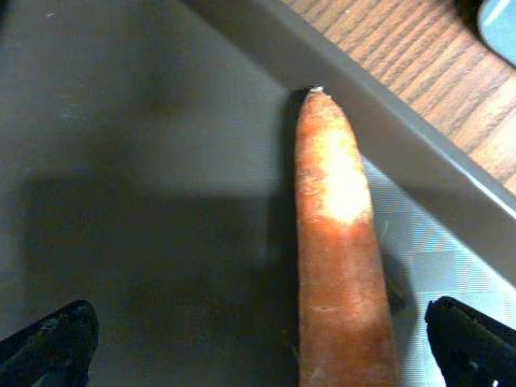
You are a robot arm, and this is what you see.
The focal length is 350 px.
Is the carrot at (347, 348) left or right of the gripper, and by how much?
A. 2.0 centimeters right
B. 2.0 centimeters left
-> A
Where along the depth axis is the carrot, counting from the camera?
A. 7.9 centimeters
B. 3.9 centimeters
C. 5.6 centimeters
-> A
